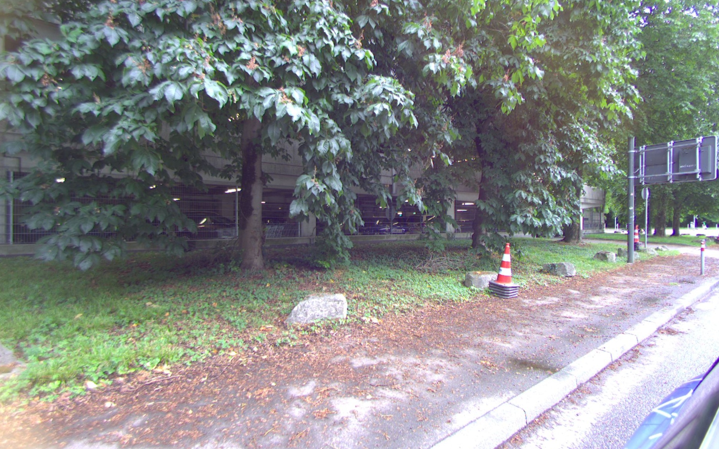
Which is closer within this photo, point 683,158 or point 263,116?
point 263,116

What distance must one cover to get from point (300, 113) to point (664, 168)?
14.5 meters

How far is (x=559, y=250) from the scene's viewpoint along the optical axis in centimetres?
1495

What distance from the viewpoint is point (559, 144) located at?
8.90m

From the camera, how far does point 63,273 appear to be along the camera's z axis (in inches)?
231

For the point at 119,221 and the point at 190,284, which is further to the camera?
the point at 190,284

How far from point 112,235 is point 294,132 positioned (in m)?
2.82

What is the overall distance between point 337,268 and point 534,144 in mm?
5018

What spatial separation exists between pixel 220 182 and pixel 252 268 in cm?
520

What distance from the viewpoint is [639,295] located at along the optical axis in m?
7.32

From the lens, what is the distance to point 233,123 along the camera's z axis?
426cm

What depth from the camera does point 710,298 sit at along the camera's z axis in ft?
25.7

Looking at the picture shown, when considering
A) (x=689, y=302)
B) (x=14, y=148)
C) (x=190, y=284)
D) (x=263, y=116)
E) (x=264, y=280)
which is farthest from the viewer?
(x=689, y=302)

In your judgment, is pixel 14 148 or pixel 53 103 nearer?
pixel 53 103

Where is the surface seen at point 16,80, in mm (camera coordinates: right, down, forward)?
(-2856, -1152, 3160)

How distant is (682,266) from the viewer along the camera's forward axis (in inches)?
476

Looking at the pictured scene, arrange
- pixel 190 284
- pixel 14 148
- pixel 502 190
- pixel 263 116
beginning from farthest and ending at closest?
pixel 502 190, pixel 190 284, pixel 14 148, pixel 263 116

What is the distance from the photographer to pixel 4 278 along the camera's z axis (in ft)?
18.0

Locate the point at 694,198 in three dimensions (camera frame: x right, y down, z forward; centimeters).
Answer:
(2960, -223, 3404)

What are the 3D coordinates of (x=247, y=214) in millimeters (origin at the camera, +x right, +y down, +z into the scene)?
(-2070, -188, 7049)

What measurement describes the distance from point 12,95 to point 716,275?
14.5 metres

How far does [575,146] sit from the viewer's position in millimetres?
9136

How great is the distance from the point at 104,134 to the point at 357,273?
5095 mm
